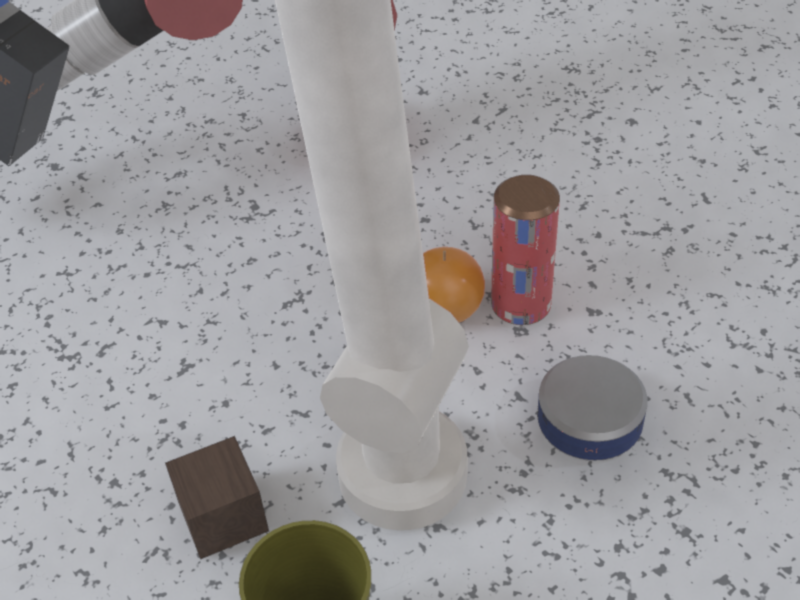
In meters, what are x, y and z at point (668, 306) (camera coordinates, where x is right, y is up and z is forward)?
(0.236, -0.006, 0.999)

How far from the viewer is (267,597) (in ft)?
2.49

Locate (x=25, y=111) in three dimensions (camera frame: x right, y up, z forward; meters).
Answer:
(-0.238, 0.120, 0.722)

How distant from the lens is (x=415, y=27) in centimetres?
130.5

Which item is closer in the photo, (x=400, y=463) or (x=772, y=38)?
(x=400, y=463)

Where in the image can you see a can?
(524,248)

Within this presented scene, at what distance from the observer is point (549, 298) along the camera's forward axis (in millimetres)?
980

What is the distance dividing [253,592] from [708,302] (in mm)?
489

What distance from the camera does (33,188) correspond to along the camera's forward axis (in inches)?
44.97

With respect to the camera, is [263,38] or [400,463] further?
[263,38]

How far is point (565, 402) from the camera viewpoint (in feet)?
2.92

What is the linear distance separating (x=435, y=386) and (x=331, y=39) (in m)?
0.28

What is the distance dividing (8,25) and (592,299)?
54.0cm

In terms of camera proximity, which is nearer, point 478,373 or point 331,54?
point 331,54

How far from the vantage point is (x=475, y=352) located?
97.3 centimetres

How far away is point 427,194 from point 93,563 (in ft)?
1.55

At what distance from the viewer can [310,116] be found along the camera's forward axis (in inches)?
24.05

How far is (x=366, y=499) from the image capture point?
0.84 m
